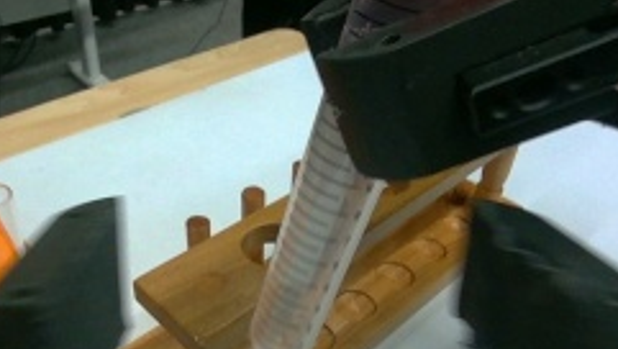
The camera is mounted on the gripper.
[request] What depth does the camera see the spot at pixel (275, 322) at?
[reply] 13.5 centimeters
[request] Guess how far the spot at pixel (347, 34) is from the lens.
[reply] 10.0 centimeters
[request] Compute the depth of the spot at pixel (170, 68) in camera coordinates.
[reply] 54.9 centimeters
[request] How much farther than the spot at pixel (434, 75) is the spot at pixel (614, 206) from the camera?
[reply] 29.3 centimeters
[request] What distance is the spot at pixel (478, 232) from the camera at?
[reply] 9.1 centimeters
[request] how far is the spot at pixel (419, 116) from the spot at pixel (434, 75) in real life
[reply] 0.6 centimeters
